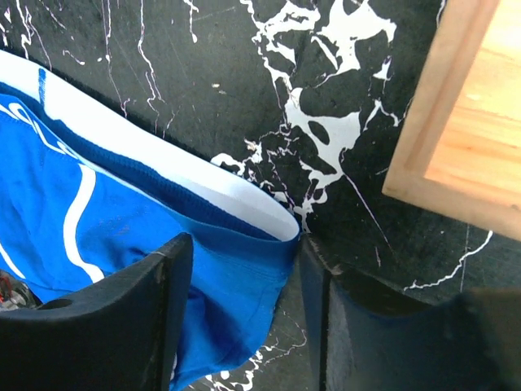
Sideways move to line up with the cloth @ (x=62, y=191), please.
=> Left by 10.7 centimeters
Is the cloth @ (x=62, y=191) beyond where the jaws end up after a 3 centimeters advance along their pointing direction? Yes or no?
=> Yes
